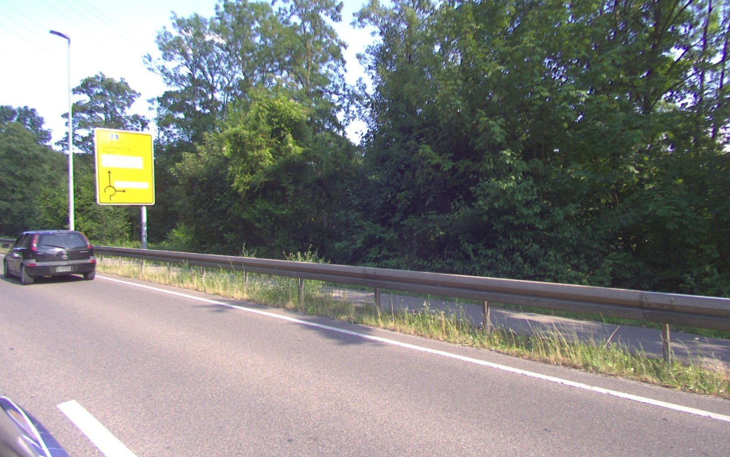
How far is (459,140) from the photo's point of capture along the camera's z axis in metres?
10.8

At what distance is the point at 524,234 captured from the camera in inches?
350

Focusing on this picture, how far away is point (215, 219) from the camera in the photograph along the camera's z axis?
18.4 m

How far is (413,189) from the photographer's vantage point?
11322 mm

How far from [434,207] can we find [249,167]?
22.7 ft

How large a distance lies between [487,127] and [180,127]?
28.2 m

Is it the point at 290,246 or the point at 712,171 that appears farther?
the point at 290,246

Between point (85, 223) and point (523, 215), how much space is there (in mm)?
35175

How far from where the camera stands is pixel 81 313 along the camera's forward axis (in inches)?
294

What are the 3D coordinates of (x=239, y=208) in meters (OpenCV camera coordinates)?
(-4.48, -0.70, 15.28)

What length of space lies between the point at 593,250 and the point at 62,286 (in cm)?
1098

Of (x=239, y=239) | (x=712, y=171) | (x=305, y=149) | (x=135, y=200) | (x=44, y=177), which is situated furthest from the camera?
(x=44, y=177)

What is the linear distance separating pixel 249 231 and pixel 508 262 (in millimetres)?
10898

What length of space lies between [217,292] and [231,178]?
8483mm

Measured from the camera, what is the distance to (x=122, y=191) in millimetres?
20047

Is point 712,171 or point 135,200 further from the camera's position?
point 135,200

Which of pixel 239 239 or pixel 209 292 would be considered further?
pixel 239 239

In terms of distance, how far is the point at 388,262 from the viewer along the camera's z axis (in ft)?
40.5

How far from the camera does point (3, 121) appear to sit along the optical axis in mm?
71630

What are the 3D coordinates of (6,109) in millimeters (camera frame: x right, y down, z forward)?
(-62301, -20047, 74677)

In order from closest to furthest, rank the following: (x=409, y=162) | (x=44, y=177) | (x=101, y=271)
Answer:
1. (x=101, y=271)
2. (x=409, y=162)
3. (x=44, y=177)

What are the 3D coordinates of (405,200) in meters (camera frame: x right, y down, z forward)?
(1.25, -0.84, 12.97)

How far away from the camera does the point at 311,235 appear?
16.4 metres
